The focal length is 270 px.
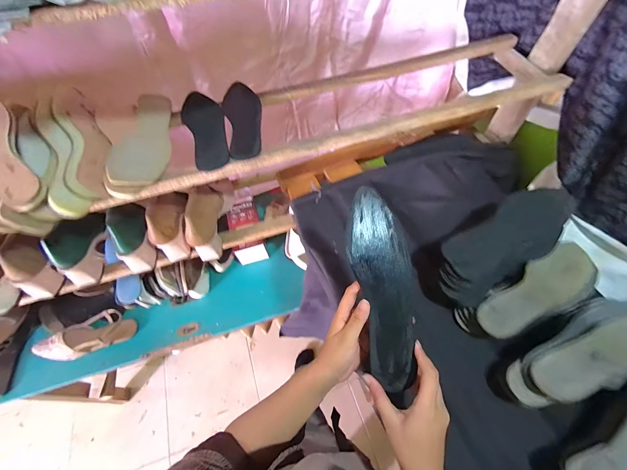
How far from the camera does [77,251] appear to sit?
0.553 m

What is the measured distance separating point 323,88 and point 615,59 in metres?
0.525

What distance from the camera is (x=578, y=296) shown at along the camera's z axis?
452 millimetres

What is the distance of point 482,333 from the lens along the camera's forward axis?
44.7cm

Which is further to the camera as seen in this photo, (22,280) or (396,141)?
(396,141)

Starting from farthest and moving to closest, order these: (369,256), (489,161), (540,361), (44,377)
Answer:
(44,377), (489,161), (540,361), (369,256)

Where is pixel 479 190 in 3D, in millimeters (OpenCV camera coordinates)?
(374, -101, 597)

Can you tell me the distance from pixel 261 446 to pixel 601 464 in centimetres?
42.2

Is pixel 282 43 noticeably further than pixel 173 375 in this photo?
No

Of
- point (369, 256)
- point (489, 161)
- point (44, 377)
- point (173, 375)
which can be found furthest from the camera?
point (173, 375)

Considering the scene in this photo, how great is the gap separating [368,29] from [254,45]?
388 mm

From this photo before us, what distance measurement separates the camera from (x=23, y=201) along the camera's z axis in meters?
0.366

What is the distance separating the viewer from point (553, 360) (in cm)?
37.5

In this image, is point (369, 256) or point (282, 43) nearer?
point (369, 256)

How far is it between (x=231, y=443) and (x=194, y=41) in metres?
0.868

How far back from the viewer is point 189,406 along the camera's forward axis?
1.234 meters

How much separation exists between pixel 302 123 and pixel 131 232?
27.42 inches

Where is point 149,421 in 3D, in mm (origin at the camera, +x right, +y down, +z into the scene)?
(-761, 866, 1232)

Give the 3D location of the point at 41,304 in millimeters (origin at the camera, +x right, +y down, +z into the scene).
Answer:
(-780, 201, 763)

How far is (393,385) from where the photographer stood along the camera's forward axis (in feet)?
1.111

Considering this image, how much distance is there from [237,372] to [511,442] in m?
1.134

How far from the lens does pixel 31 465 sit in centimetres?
117.6

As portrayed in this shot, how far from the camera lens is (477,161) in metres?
0.669
